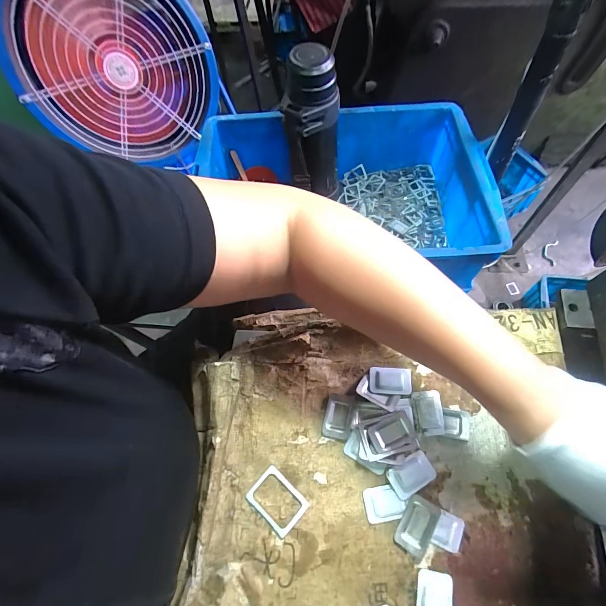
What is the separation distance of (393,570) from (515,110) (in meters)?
0.655

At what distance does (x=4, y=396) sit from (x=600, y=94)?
175.4cm

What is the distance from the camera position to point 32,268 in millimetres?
154

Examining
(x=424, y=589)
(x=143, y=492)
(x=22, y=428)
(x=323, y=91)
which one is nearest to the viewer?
(x=22, y=428)

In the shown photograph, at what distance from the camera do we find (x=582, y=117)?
1.208 metres

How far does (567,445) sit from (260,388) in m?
0.249

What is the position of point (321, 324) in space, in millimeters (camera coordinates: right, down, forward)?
(21, 23, 334)

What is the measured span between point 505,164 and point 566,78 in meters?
0.961

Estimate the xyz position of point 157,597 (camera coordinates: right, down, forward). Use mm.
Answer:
(-93, 193, 216)

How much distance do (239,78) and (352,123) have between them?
1.358 metres

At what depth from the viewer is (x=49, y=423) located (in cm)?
17.6

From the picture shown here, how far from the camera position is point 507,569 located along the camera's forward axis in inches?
9.41

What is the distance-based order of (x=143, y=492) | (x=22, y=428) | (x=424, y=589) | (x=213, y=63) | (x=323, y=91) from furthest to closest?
(x=213, y=63) → (x=323, y=91) → (x=424, y=589) → (x=143, y=492) → (x=22, y=428)

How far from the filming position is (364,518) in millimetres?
270

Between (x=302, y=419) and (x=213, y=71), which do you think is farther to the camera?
(x=213, y=71)

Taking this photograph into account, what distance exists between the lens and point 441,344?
19.0cm

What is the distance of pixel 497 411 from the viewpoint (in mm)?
183

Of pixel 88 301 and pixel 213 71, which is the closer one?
pixel 88 301

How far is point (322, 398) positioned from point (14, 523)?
22.0 cm

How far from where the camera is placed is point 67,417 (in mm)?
183

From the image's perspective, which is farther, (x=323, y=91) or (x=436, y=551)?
(x=323, y=91)

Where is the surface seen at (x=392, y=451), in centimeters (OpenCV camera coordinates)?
(8.1, 13.2, 28.0)

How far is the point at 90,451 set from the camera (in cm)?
19.1
